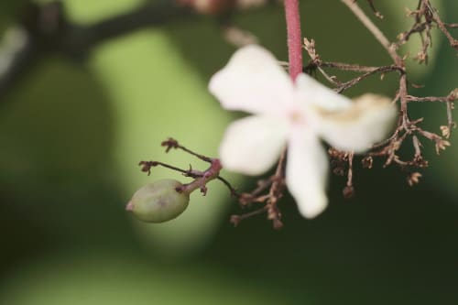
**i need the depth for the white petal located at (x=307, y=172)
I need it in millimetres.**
194 millimetres

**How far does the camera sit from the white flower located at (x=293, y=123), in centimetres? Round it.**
20 centimetres

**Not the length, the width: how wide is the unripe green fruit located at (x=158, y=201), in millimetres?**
6 millimetres

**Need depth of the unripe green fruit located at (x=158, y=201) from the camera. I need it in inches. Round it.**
8 inches

